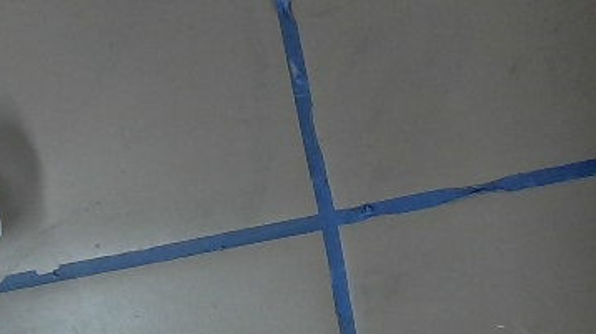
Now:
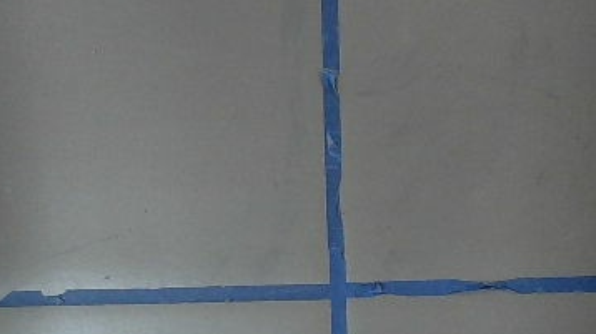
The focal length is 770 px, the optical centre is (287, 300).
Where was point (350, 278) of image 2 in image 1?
[338, 205]
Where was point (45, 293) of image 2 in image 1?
[39, 272]
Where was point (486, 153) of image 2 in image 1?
[455, 54]
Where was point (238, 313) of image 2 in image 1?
[233, 259]
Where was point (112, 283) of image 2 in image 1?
[103, 251]
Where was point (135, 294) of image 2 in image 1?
[128, 258]
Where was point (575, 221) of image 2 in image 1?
[556, 108]
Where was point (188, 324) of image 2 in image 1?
[186, 279]
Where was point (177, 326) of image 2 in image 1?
[174, 283]
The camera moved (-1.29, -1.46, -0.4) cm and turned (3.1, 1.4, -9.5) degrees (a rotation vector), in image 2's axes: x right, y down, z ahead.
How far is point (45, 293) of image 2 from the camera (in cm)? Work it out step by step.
Same point in image 1: (39, 272)
Lens distortion: small
Without the rotation = (39, 272) rotated by (-3.1, -1.4, 9.5) degrees = (23, 271)
Parallax in x = 23 − 45 = -22 px
Pixels from centre = 23 − 287 = -264 px
Depth = (focal length × move right − pixels from centre × move ahead) / parallax = (770 × (-1.29) − (-264) × (-0.4)) / (-22) = (-993.3 − 105.6) / (-22) = -1098.9 / (-22) = 50.0 cm
